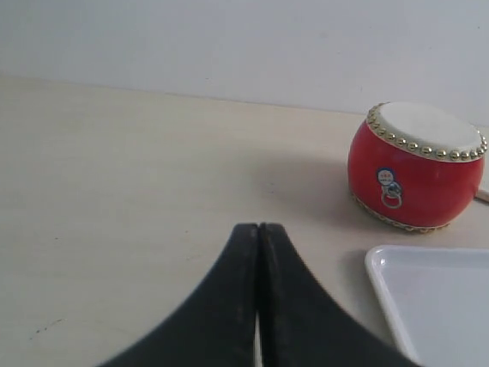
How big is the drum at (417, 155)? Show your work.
Actual size ≈ 15.2 cm
Opposite edges: (393, 225), (435, 108)
Size in the image = sqrt((435 - 393)^2 + (225 - 108)^2) = 124 px
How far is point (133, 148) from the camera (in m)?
0.569
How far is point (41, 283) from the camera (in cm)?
35.8
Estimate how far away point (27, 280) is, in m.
0.358
